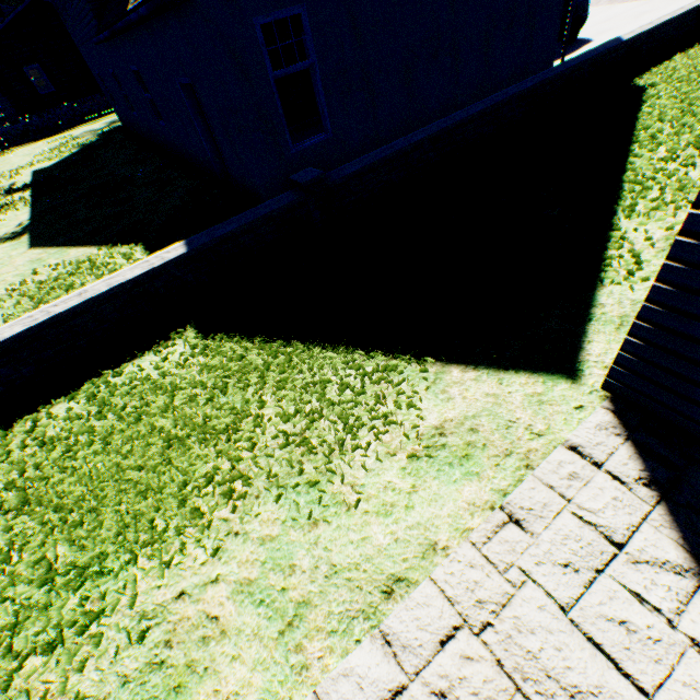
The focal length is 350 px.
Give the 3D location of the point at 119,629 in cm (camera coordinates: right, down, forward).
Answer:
(-168, 204, 256)

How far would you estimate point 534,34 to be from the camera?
930 centimetres

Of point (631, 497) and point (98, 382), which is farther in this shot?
point (98, 382)

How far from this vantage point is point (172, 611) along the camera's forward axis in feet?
8.48

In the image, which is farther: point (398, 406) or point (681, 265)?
point (398, 406)

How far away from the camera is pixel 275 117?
670 centimetres

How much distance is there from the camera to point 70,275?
705cm

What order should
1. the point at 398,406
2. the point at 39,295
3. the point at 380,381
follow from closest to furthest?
the point at 398,406 → the point at 380,381 → the point at 39,295

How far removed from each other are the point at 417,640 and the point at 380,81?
928 cm

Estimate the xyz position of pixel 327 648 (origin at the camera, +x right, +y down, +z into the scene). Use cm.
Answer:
(-15, 193, 227)

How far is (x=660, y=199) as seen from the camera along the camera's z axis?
4.88m

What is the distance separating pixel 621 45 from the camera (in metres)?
8.39

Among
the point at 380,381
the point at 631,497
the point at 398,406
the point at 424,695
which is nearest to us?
the point at 424,695

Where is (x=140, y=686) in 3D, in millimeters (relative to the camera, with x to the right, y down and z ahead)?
(-1390, 2232, 2322)

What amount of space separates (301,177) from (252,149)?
2.02 metres

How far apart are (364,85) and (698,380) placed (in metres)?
7.90

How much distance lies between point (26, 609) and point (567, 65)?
12.1m

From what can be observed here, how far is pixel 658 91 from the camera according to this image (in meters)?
7.59

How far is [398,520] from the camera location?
8.91 ft

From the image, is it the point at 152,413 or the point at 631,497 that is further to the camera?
the point at 152,413

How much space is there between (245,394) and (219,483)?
102 cm

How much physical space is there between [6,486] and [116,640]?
2.27m

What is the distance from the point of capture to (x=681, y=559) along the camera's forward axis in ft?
7.30
